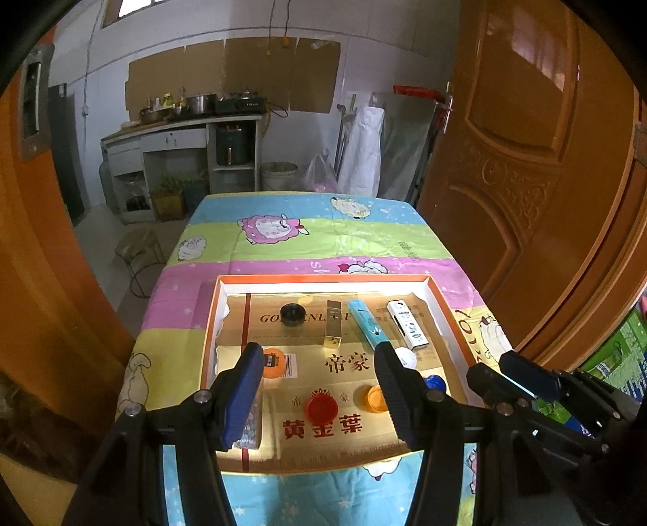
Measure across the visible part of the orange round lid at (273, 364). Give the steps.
Real size ≈ 3.0 cm
Edge pixels: (273, 348), (273, 378)
Size in the image = 378 − 348 = 30 px
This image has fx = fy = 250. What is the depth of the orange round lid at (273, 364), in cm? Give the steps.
Depth = focal length × real size / size in the image = 250 × 3.0 / 30 = 25.0 cm
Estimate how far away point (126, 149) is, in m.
1.112
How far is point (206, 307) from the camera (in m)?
0.296
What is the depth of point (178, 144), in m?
1.205
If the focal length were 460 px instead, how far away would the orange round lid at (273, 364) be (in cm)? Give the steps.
Depth = focal length × real size / size in the image = 460 × 3.0 / 30 = 46.0 cm
